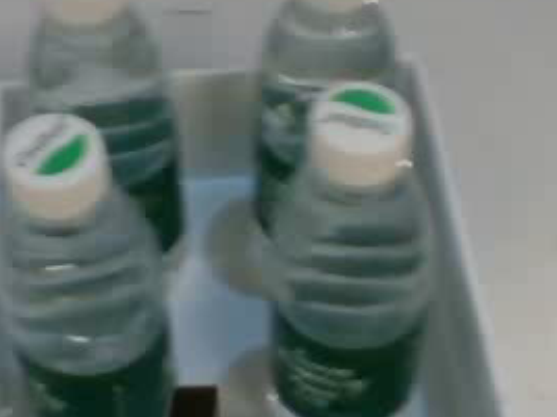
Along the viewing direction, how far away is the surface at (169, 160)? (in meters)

About 0.509 m

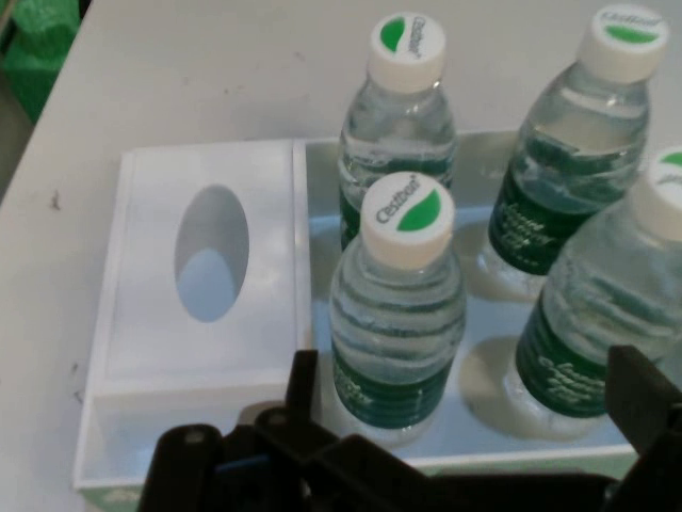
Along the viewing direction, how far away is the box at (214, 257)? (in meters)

About 0.426 m

